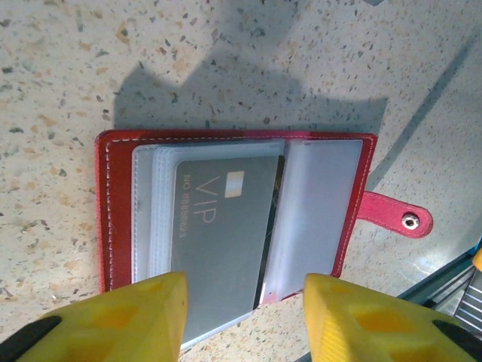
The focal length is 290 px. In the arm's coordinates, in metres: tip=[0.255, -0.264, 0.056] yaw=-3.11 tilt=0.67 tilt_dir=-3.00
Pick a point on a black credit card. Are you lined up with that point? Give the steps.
Black credit card: at (223, 196)
Going straight down, the gripper lands at: (194, 241)
Gap right in the picture ≈ 0.013 m
Gap up in the picture ≈ 0.016 m
Picture right, in the arm's axes = (cos(yaw), sin(yaw)) = (cos(-3.11), sin(-3.11)) = (-1.000, -0.032)
Picture up, in the arm's axes = (-sin(yaw), cos(yaw)) = (0.032, -1.000)
Move = gap right × picture right + gap up × picture up = 0.013 × (-1.000, -0.032) + 0.016 × (0.032, -1.000) = (-0.012, -0.016) m
New position = tip + move = (0.255, -0.264) + (-0.012, -0.016) = (0.243, -0.280) m
Length of the move = √((-0.012)² + (-0.016)²) = 0.02000 m
Lined up (within 0.02 m)? 0.02000 ≥ 0.02, so no
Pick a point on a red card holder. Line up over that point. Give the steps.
Red card holder: at (385, 211)
Going straight down, the gripper lands at: (194, 241)
Gap right in the picture ≈ 0.127 m
Gap up in the picture ≈ -0.023 m, after correcting for the viewing angle (in raw pixels, the point is above the landing spot)
Picture right, in the arm's axes = (cos(yaw), sin(yaw)) = (cos(-3.11), sin(-3.11)) = (-1.000, -0.032)
Picture up, in the arm's axes = (-sin(yaw), cos(yaw)) = (0.032, -1.000)
Move = gap right × picture right + gap up × picture up = 0.127 × (-1.000, -0.032) + (-0.023) × (0.032, -1.000) = (-0.128, 0.019) m
New position = tip + move = (0.255, -0.264) + (-0.128, 0.019) = (0.127, -0.245) m
Length of the move = √((-0.128)² + 0.019²) = 0.129 m
Lined up already (within 0.02 m)? 0.129 ≥ 0.02, so no
